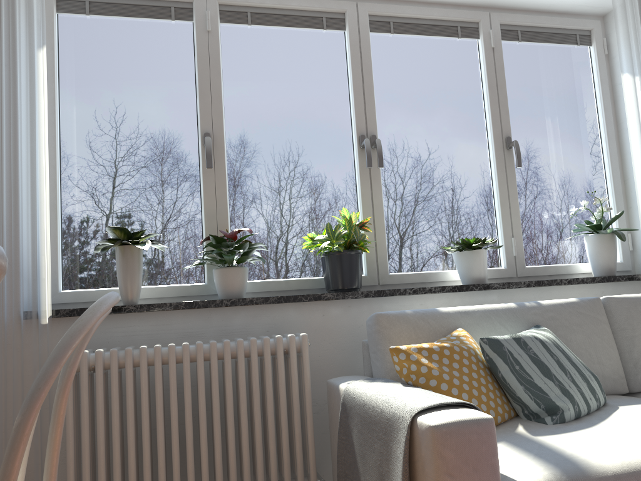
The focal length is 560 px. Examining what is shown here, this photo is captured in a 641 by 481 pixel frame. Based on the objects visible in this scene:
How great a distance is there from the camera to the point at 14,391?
1996 millimetres

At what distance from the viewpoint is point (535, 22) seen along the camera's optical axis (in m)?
3.09

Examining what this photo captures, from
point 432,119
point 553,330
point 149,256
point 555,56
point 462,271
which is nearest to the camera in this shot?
point 553,330

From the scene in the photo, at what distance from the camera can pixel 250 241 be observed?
246 cm

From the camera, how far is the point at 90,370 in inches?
77.8

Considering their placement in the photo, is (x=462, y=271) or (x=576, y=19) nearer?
(x=462, y=271)

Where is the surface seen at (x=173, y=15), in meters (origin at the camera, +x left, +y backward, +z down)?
(0.70, -2.62, -1.10)

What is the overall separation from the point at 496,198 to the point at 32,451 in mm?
2386

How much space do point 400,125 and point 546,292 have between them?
110cm

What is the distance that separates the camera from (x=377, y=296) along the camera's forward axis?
2.41m

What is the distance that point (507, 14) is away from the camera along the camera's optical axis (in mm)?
3055

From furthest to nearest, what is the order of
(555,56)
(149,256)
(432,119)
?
(555,56) > (432,119) > (149,256)

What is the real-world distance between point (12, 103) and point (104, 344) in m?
0.98

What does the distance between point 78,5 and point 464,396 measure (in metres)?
2.34

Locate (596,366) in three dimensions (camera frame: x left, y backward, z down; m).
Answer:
(-1.09, -2.20, 0.46)

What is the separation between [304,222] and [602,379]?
1.44m

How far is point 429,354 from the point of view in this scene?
1.79m

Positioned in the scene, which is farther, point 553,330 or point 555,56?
point 555,56

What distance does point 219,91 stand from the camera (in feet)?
8.56

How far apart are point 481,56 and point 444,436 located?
7.76 ft

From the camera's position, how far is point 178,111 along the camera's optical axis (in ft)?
8.49

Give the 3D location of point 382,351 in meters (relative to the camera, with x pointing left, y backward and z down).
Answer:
(-0.23, -2.07, 0.38)

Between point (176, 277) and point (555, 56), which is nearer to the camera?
point (176, 277)
